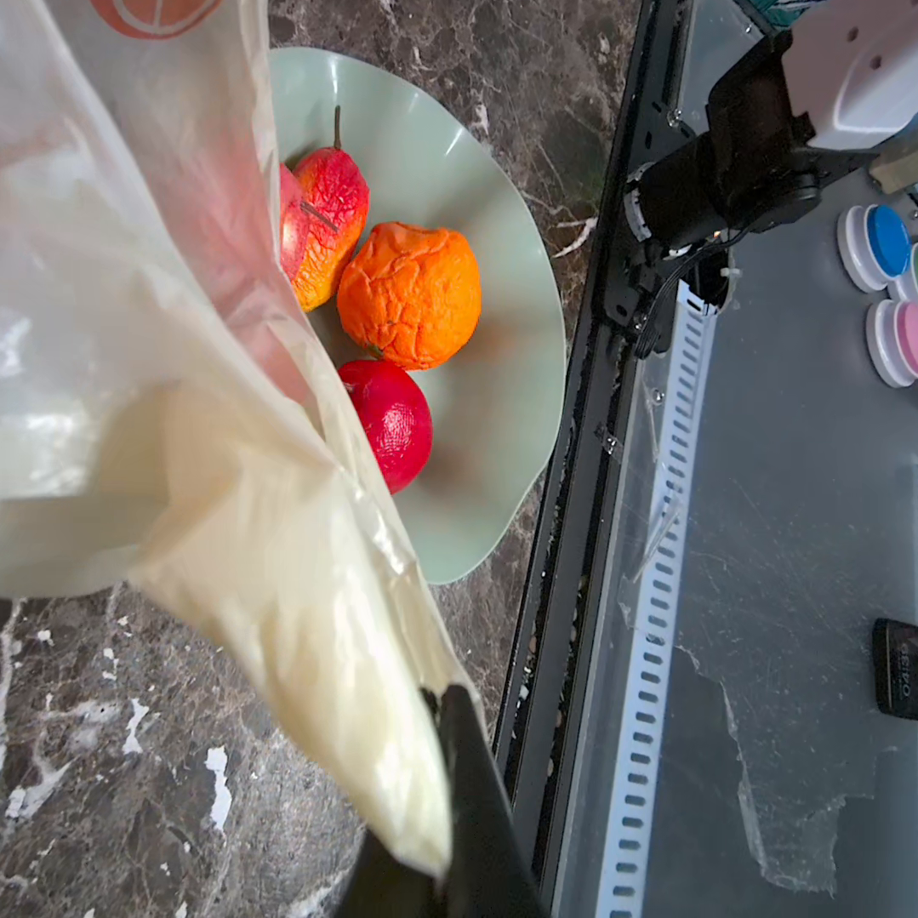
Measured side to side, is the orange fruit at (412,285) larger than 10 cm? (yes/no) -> No
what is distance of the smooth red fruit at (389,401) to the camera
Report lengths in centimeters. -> 24.8 cm
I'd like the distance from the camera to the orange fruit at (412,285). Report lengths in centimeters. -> 25.6 cm
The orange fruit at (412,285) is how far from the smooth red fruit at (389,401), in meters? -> 0.050 m
